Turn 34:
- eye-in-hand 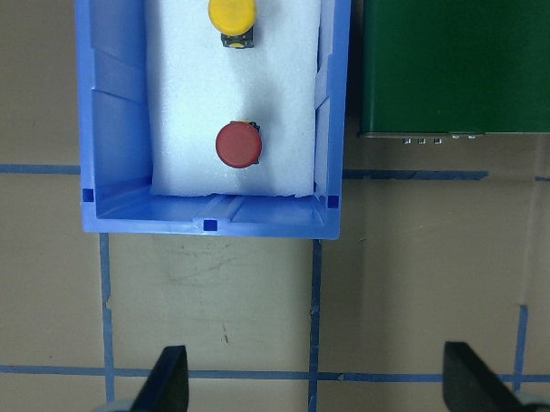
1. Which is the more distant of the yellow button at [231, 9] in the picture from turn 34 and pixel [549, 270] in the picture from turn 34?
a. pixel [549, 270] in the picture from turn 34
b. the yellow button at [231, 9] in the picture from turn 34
a.
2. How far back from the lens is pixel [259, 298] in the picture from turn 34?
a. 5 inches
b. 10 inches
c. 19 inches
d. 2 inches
c.
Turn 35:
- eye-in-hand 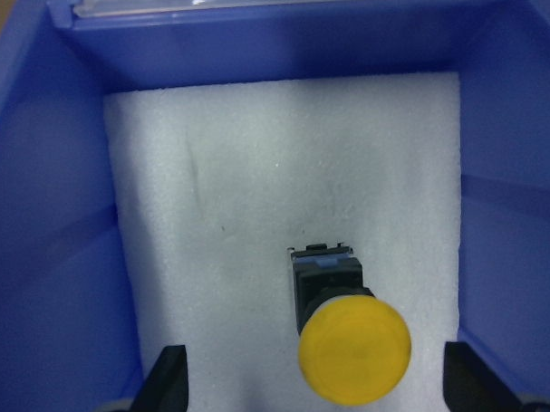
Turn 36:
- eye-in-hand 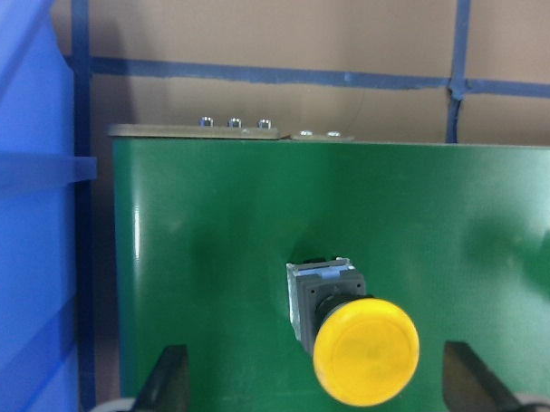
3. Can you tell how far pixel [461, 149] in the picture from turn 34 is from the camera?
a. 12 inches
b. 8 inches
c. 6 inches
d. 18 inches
d.
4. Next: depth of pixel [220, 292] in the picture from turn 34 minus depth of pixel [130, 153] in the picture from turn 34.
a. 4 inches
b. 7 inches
a.
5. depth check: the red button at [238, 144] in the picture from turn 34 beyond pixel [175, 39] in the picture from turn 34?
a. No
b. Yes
a.
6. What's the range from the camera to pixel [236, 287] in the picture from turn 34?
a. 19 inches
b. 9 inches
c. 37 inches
a.
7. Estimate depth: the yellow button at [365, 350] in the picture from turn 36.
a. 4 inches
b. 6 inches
b.
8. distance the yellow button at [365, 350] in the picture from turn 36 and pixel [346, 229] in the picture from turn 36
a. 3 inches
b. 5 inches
a.
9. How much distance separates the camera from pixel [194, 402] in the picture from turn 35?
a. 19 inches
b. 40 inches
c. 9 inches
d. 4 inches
c.
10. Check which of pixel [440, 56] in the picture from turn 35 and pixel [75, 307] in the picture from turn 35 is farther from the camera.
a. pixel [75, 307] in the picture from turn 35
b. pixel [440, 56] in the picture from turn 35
b.
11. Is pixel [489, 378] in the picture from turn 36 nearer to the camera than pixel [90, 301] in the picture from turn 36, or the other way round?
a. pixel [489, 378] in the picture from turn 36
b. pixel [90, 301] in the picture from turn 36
a.
